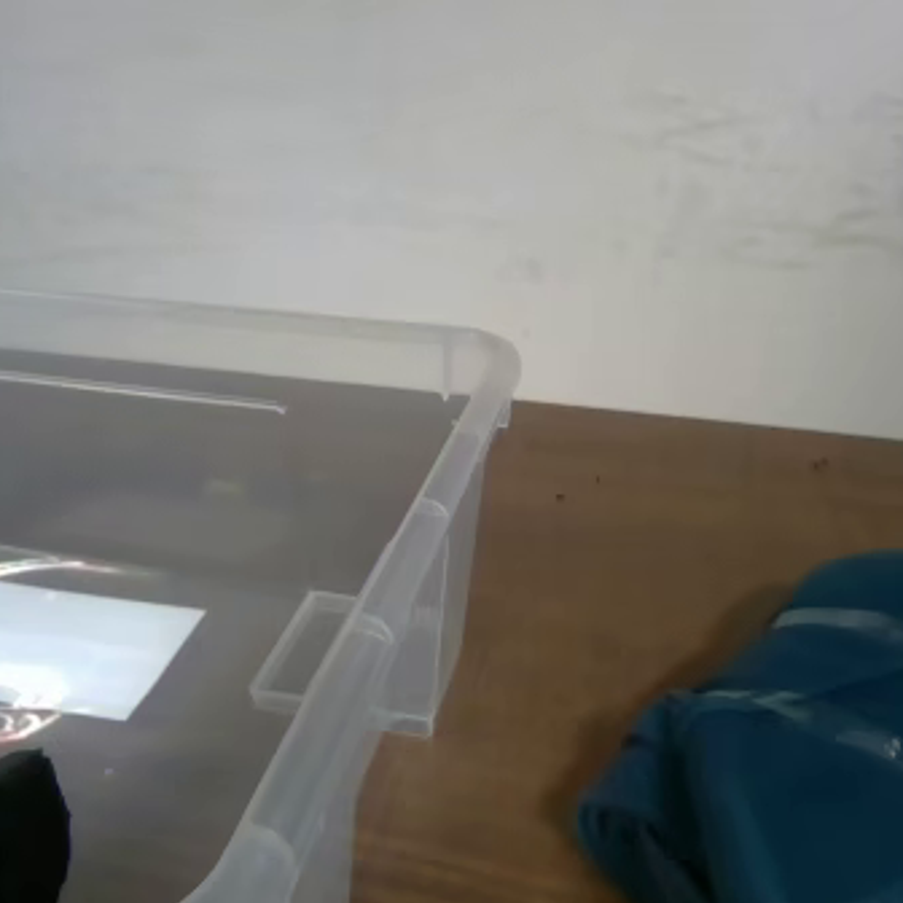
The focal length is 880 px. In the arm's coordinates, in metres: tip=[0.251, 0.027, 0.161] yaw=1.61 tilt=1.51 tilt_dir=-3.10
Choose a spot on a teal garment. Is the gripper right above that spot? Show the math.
Teal garment: at (896, 753)
Where the gripper would land: below the image
Gap right in the image ~ 0.126 m
Gap up in the image ~ 0.125 m
Image right, in the arm's axes = (cos(yaw), sin(yaw)) = (cos(1.61), sin(1.61)) = (-0.039, 0.999)
Image up, in the arm's axes = (-sin(yaw), cos(yaw)) = (-0.999, -0.039)
Move = gap right * image right + gap up * image up = 0.126 * (-0.039, 0.999) + 0.125 * (-0.999, -0.039) = (-0.130, 0.121) m
New position = tip + move = (0.251, 0.027) + (-0.130, 0.121) = (0.121, 0.148) m
Length of the move = sqrt((-0.130)**2 + 0.121**2) = 0.178 m
Lined up (within 0.02 m)? 0.178 >= 0.02, so no
